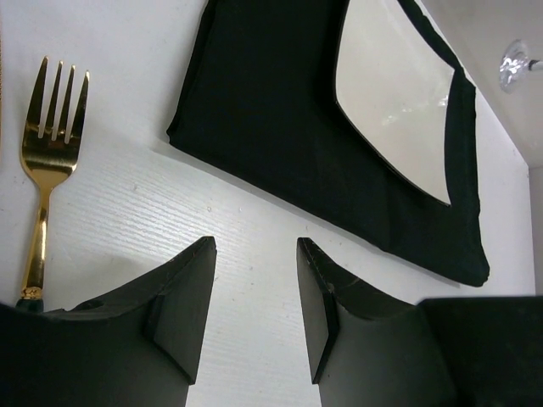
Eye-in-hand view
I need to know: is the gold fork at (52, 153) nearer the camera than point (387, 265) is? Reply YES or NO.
YES
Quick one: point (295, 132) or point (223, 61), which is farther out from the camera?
point (295, 132)
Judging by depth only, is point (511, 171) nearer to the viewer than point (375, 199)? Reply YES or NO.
NO
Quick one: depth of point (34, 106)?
roughly 15.8 cm
